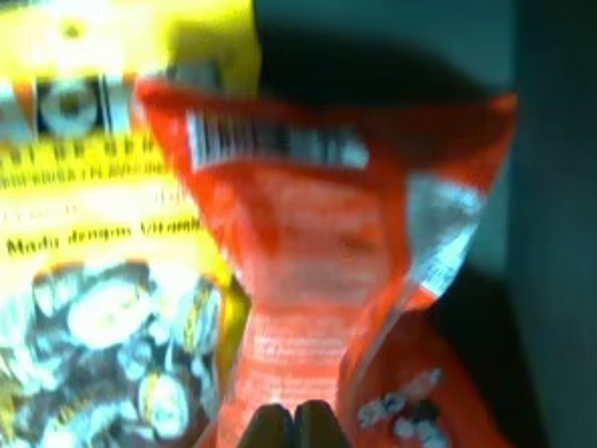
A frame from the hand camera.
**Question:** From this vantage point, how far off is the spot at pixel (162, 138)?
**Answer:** 16.9 cm

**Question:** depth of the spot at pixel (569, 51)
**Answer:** 16.3 cm

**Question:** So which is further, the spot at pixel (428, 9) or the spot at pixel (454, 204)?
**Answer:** the spot at pixel (428, 9)

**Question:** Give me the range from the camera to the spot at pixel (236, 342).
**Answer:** 20.4 cm

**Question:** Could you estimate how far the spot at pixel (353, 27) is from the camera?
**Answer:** 20.0 cm

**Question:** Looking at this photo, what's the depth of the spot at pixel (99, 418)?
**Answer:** 20.2 cm

